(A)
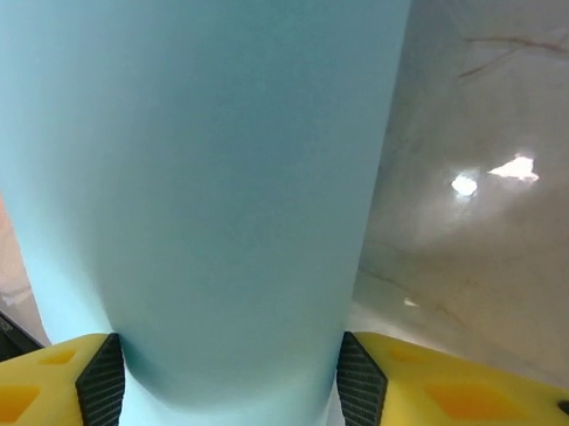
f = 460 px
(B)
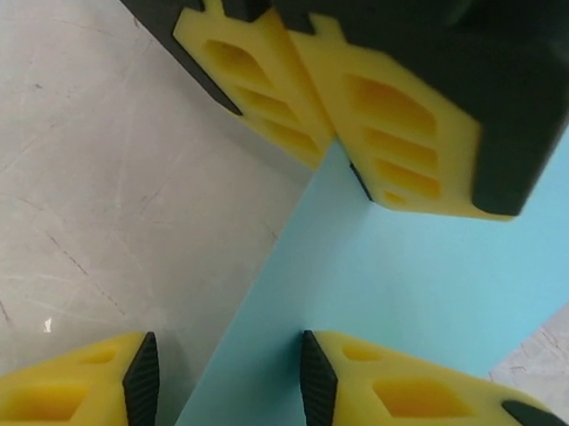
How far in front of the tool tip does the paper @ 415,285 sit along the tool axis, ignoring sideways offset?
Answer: 26 mm
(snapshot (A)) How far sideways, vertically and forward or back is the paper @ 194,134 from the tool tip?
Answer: 5 mm left; 50 mm up; 7 mm back
